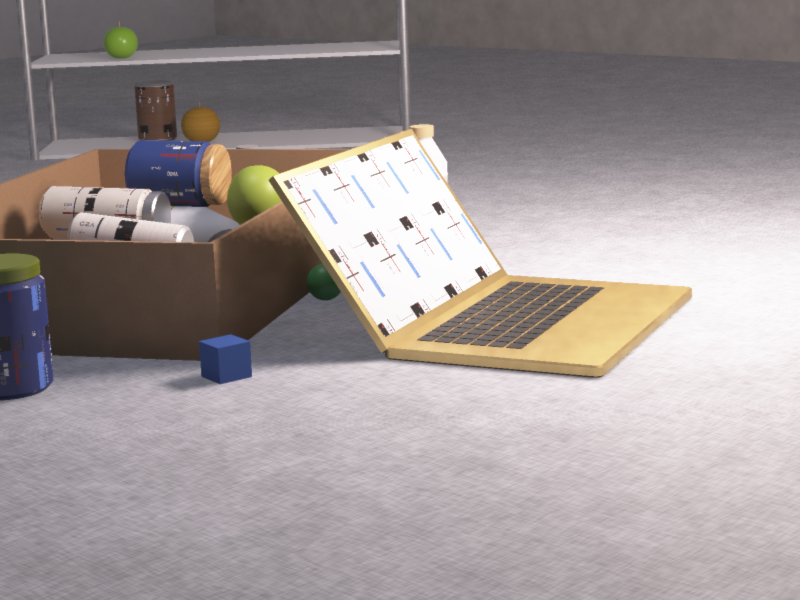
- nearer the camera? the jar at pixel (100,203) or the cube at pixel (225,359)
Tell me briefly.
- Going with the cube.
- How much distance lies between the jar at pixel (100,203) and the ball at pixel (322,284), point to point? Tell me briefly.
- About 1.0 ft apart.
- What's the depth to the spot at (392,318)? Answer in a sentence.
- I'd estimate 5.5 ft.
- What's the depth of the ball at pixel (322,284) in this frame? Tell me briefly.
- 6.1 ft from the camera.
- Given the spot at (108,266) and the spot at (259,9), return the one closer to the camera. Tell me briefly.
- The spot at (108,266), by the look of it.
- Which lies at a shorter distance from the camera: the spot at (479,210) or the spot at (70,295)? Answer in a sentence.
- The spot at (70,295) is nearer.
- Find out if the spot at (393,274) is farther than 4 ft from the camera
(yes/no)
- Yes.
